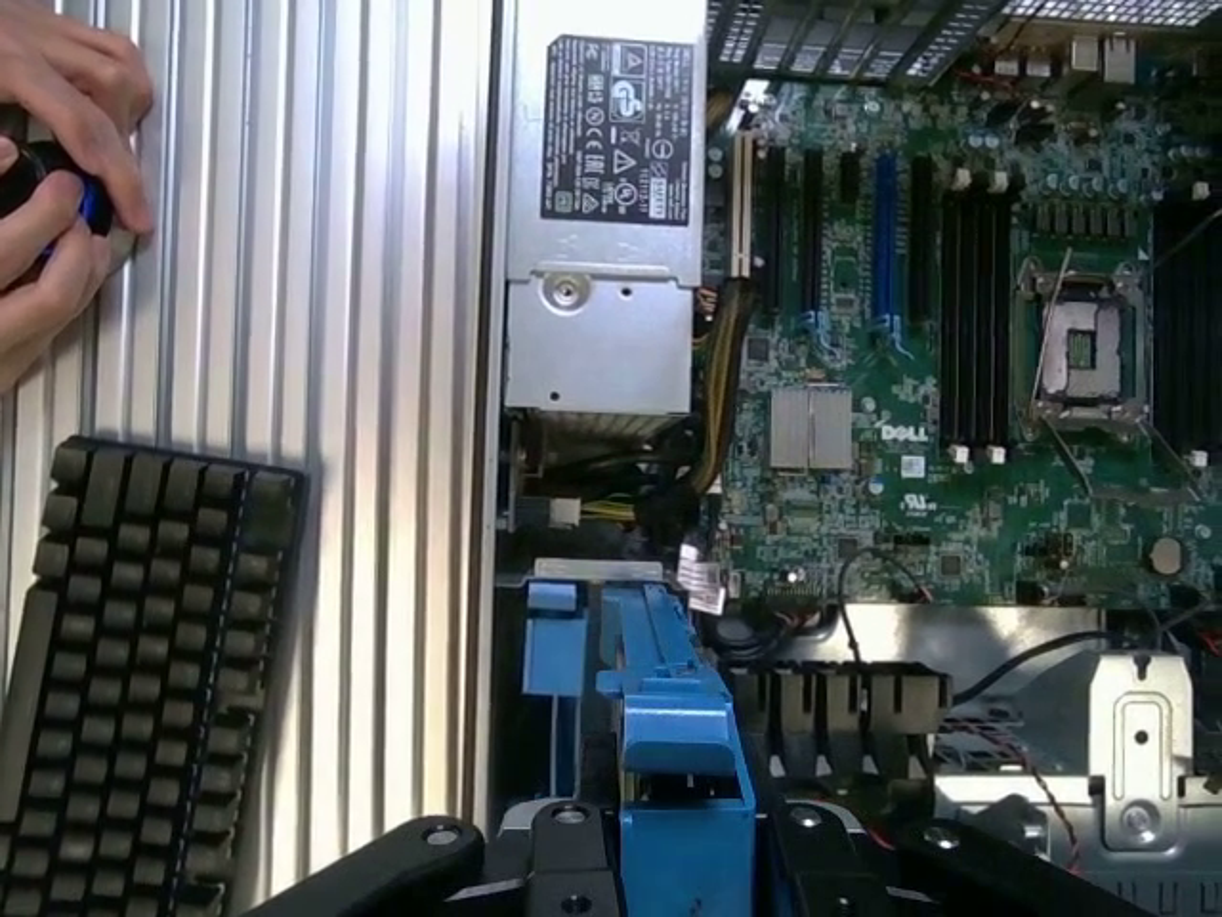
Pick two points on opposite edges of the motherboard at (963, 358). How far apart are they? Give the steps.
True size ≈ 29.0 cm
Endpoints: (963, 73), (963, 602)
Apparent size = 602 - 73 = 529 px
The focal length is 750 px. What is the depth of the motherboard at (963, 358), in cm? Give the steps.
Depth = focal length · true size / apparent size = 750 · 29.0 / 529 = 41.1 cm
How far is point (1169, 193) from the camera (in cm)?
41.5
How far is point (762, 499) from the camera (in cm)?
39.8
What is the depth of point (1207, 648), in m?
0.398
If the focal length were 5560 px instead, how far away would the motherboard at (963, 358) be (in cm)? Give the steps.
Depth = focal length · true size / apparent size = 5560 · 29.0 / 529 = 304.8 cm
